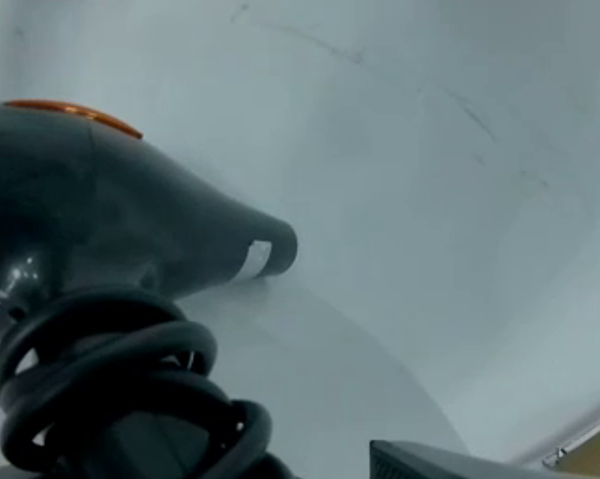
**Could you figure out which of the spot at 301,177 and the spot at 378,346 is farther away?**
the spot at 378,346

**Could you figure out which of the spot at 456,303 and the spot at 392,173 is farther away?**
the spot at 456,303

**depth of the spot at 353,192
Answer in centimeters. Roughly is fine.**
roughly 23 cm

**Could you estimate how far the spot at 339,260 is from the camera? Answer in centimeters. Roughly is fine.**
roughly 25 cm

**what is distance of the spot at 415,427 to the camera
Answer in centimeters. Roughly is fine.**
roughly 25 cm

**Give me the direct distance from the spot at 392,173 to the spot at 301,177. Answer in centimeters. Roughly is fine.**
roughly 7 cm

